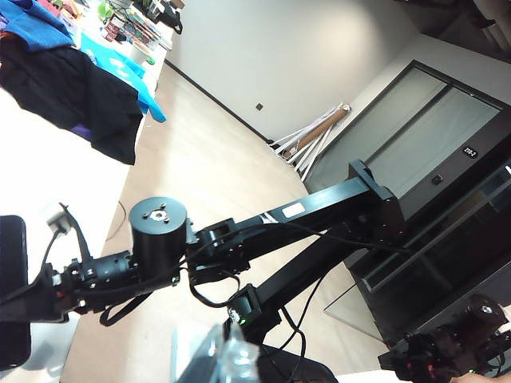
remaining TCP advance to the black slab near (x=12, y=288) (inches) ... 9.5
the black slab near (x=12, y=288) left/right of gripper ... left
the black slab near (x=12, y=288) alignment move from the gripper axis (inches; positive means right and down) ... -10.9, 8.5
